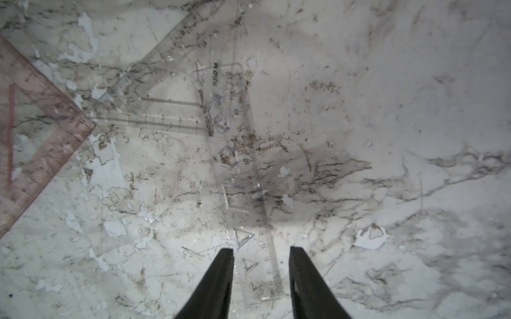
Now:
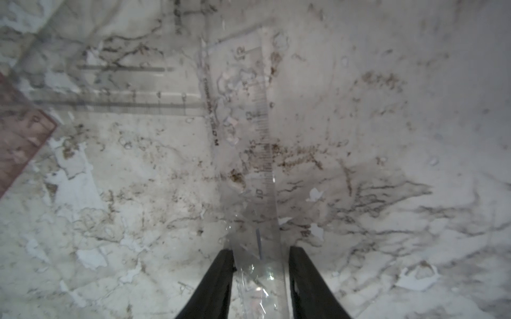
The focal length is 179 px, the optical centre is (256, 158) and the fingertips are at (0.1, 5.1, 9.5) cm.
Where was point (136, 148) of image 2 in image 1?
[151, 140]
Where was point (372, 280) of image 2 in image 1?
[335, 241]
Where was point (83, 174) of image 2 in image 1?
[112, 161]
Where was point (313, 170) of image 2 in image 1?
[281, 152]
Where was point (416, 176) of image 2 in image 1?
[358, 154]
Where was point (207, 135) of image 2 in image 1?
[203, 129]
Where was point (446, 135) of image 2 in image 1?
[376, 124]
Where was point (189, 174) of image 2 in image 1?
[190, 158]
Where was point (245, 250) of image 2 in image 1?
[234, 218]
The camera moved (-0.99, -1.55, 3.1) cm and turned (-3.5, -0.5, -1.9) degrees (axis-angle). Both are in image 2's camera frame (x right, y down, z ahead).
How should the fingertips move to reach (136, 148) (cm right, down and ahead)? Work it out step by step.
Same point in image 1: (151, 140)
Lens distortion: small
Corrected for the turn = (151, 140) rotated by (3.5, 0.5, 1.9) degrees = (153, 126)
Shift in y = 126 − 148 = -22 px
Pixels from centre = 126 − 158 = -32 px
Depth = (focal length × move down − pixels from centre × move ahead) ÷ shift = (179 × (-1.55) − (-32) × 3.1) ÷ (-22) = (-277.45 − (-99.2)) ÷ (-22) = -178.25 ÷ (-22) = 8.1 cm
Right of the camera = (x − centre x) × depth ÷ focal length = (136 − 256) × 8.1 ÷ 179 = -5.4 cm
Down from the camera = (y − centre y) × depth ÷ focal length = (148 − 158) × 8.1 ÷ 179 = -0.5 cm
From the fingertips = (right, down, depth) − fingertips = (-5.4, -0.5, 8.1) − (0.1, 5.1, 9.5) = (-5.5, -5.6, -1.4) cm
Between the fingers? no
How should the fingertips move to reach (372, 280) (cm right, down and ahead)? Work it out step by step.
Same point in image 1: (335, 241)
Lens distortion: small
Corrected for the turn = (335, 241) rotated by (3.5, 0.5, 1.9) degrees = (332, 231)
Shift in y = 231 − 280 = -49 px
Pixels from centre = 231 − 158 = 73 px
Depth = (focal length × move down − pixels from centre × move ahead) ÷ shift = (179 × (-1.55) − 73 × 3.1) ÷ (-49) = (-277.45 − 226.3) ÷ (-49) = -503.75 ÷ (-49) = 10.3 cm
Right of the camera ≈ 6.7 cm
Down from the camera ≈ 6.6 cm
From the fingertips = (right, down, depth) − fingertips = (6.7, 6.6, 10.3) − (0.1, 5.1, 9.5) = (6.6, 1.5, 0.8) cm
Between the fingers? no
